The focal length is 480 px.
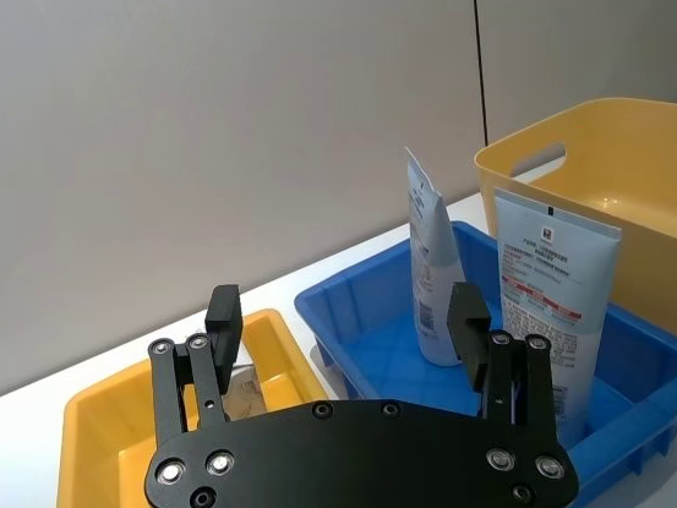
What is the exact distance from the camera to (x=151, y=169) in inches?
16.66

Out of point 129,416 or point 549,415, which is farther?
point 129,416

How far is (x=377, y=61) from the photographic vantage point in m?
0.477

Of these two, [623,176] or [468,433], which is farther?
[623,176]

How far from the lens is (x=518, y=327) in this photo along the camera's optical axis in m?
0.290

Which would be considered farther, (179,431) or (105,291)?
(105,291)

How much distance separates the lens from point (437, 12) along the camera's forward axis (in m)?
0.481

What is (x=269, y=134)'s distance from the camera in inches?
18.13

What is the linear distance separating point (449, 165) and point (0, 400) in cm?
54.3

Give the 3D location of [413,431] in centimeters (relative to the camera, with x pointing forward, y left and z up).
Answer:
(11.7, -1.8, -4.3)

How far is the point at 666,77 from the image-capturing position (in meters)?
0.704

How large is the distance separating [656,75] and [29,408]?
2.905ft

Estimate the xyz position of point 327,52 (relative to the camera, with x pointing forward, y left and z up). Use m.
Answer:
(0.448, 0.010, 0.190)

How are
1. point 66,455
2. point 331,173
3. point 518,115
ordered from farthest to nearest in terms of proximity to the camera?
1. point 518,115
2. point 331,173
3. point 66,455

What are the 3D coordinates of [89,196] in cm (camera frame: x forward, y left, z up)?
(40.9, 21.5, 5.0)

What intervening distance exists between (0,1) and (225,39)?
15.9 cm

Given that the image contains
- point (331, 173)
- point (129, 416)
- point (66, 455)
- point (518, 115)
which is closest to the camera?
point (66, 455)

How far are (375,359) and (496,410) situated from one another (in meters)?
0.299

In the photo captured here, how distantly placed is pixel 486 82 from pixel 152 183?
38.6 cm

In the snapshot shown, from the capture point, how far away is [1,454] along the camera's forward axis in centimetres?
41.3

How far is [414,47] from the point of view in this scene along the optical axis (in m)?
0.488

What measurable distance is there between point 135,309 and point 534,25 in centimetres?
54.0

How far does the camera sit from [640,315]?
0.359 meters
